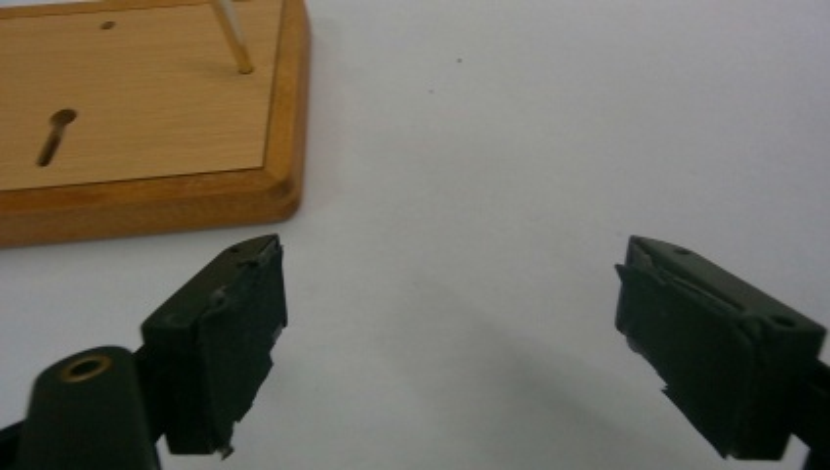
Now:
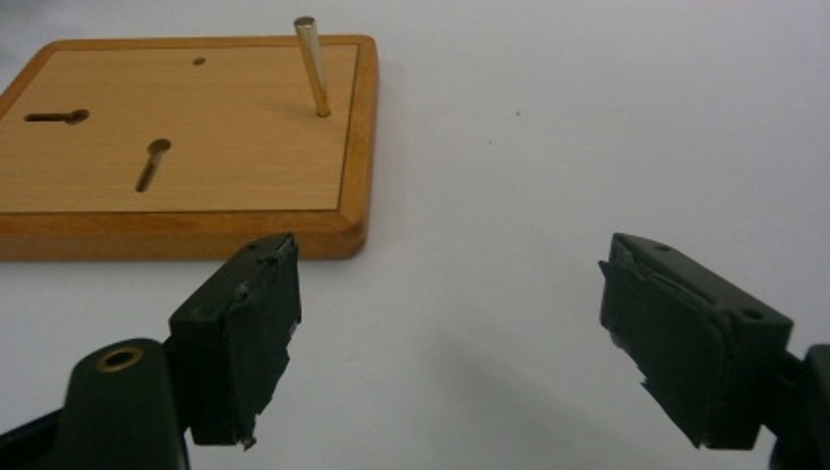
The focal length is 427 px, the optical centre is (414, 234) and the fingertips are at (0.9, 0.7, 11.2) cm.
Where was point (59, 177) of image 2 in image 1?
out of view
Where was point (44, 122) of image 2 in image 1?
out of view
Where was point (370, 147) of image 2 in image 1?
[302, 100]
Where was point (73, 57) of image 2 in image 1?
out of view
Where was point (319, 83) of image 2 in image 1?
[236, 40]
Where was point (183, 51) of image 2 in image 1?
[89, 16]
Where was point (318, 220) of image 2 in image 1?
[241, 180]
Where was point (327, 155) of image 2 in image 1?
[251, 112]
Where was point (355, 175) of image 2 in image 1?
[281, 130]
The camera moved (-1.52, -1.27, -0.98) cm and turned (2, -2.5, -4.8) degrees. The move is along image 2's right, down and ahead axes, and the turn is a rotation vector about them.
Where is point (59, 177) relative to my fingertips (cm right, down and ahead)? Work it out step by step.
Match in image 1: out of view, so can't triangulate
Depth by eye: about 16.7 cm
Right of the camera = (x - centre x) * depth / focal length = (59 - 414) * 16.7 / 427 = -13.9 cm
Down from the camera = (y - centre y) * depth / focal length = (177 - 234) * 16.7 / 427 = -2.2 cm
From the fingertips = (right, down, depth) - fingertips = (-13.9, -2.2, 16.7) - (0.9, 0.7, 11.2) = (-14.8, -2.9, 5.5) cm
If I closed now, would that point be between the fingertips? no
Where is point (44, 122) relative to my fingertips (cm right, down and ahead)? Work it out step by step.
Match in image 1: out of view, so can't triangulate
Depth by eye: about 18.4 cm
Right of the camera: about -16.1 cm
Down from the camera: about -4.9 cm
From the fingertips = (right, down, depth) - fingertips = (-16.1, -4.9, 18.4) - (0.9, 0.7, 11.2) = (-17.0, -5.6, 7.2) cm
If I closed now, would that point be between the fingertips? no
